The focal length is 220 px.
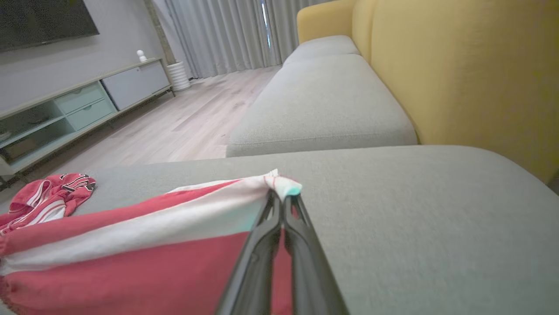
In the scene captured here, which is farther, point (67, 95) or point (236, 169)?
point (67, 95)

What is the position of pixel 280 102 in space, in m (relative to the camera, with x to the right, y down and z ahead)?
(0.002, -0.264, 0.779)

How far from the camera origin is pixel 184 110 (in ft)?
7.600

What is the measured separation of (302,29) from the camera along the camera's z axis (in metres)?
2.399

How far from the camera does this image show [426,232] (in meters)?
0.257

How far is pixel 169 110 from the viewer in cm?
243.0

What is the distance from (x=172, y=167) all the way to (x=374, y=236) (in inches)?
18.15

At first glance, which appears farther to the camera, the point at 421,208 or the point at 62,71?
the point at 62,71

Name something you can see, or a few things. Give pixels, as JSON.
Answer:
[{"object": "jersey", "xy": [48, 197]}, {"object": "shorts", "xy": [131, 262]}]

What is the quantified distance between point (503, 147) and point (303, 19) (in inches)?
99.33

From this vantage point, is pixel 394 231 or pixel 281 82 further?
pixel 281 82

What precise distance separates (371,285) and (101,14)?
11.441ft

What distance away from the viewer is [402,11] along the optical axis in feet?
2.349

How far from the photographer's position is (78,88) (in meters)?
1.775

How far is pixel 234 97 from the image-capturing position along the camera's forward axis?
232.4cm

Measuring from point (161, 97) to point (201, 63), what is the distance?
1.040 meters

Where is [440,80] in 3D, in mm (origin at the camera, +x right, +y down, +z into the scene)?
(364, -213, 475)

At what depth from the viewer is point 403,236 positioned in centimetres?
25.6
